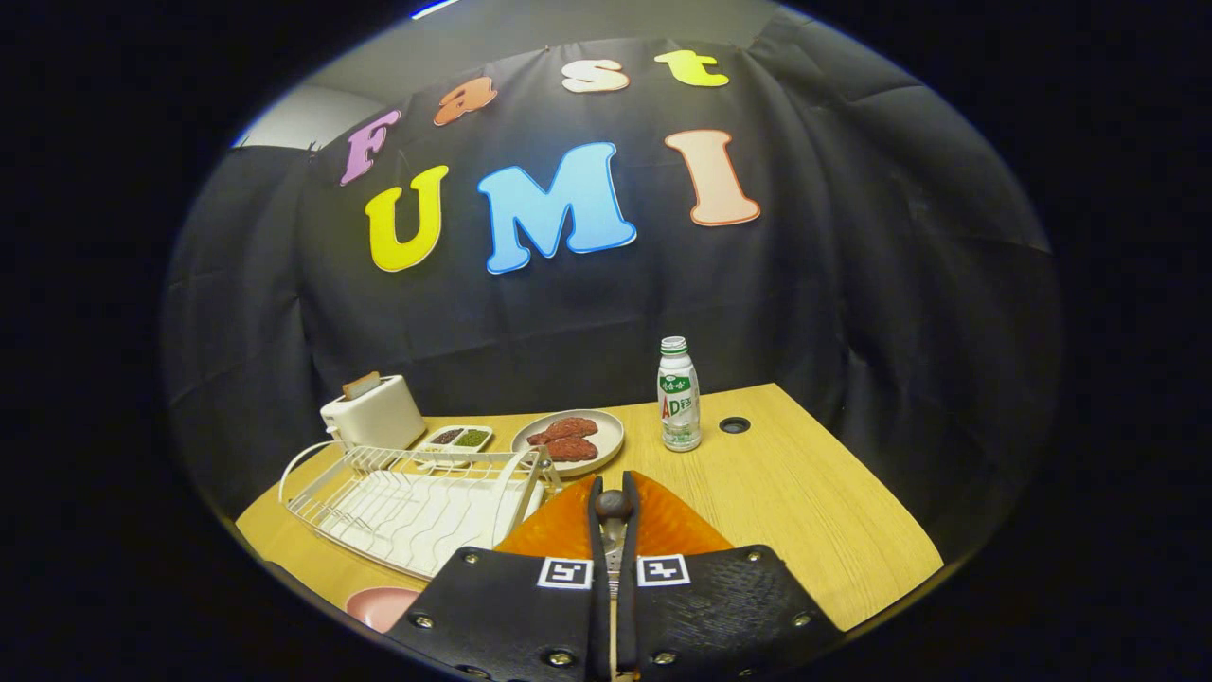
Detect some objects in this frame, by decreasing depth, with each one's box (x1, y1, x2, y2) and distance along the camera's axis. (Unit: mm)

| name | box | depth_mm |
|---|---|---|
| yellow letter | [365, 165, 449, 272] | 630 |
| blue letter | [477, 142, 636, 274] | 575 |
| orange letter | [665, 130, 760, 226] | 569 |
| white round plate | [510, 409, 625, 476] | 521 |
| white toaster | [320, 375, 425, 450] | 503 |
| white bottle | [657, 336, 702, 452] | 423 |

